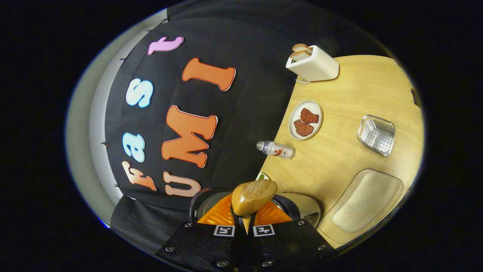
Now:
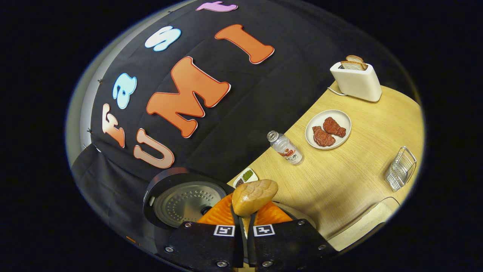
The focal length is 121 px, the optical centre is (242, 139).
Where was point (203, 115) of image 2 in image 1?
[207, 146]
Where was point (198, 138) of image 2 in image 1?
[211, 164]
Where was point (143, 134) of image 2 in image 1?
[168, 175]
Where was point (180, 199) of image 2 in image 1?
hidden
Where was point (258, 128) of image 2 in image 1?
[254, 139]
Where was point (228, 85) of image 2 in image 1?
[215, 117]
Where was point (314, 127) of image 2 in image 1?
[294, 122]
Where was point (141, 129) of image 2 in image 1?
[165, 172]
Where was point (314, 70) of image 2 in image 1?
[277, 70]
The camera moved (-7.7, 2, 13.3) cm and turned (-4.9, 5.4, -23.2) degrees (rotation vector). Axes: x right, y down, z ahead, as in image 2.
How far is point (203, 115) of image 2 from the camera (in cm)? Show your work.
Match in image 1: (207, 146)
Lens distortion: small
Without the rotation = (207, 146) rotated by (4.9, -5.4, 23.2) degrees = (197, 119)
Shift in x = 197 - 203 = -6 px, too small to triangulate
Depth by eye ≈ 54.9 cm
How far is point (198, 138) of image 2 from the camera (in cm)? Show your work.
Match in image 1: (211, 164)
Lens distortion: too large to triangulate
Depth by eye ≈ 60.7 cm
